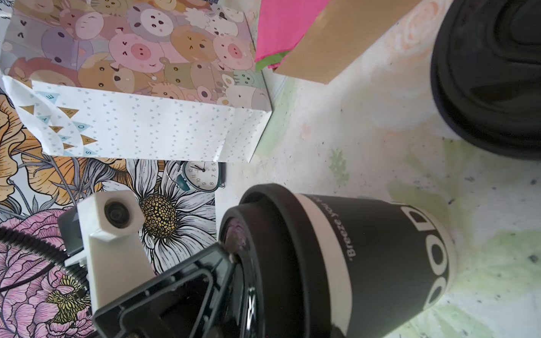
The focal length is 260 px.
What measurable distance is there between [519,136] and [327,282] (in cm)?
9.3

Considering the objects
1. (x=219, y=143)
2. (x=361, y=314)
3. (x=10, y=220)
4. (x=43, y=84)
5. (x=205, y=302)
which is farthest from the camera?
(x=10, y=220)

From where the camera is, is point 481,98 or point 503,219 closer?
point 481,98

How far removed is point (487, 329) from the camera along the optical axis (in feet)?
0.427

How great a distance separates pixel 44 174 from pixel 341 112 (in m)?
0.604

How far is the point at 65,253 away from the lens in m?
0.177

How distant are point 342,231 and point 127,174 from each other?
1.981 ft

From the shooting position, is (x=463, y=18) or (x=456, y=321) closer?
(x=463, y=18)

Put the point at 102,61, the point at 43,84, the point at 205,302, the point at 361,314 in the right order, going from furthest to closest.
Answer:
the point at 102,61 > the point at 43,84 > the point at 205,302 > the point at 361,314

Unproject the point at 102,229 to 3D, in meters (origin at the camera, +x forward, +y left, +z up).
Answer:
(0.165, 0.109, -0.037)

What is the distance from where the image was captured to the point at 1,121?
1.678 feet

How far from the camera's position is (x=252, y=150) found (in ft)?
1.331

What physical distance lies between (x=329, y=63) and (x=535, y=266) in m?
0.182

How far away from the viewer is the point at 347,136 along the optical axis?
22.7 centimetres

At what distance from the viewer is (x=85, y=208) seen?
170 mm

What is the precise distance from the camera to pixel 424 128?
0.544ft

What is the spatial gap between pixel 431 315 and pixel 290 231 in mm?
130

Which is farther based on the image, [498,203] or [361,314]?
[498,203]

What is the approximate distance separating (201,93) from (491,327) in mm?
318

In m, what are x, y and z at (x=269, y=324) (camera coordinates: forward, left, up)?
(0.086, 0.000, -0.051)

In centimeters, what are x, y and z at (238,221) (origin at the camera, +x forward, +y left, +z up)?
(11.2, 1.4, -2.2)

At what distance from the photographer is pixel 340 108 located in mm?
237

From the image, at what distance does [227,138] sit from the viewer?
367mm
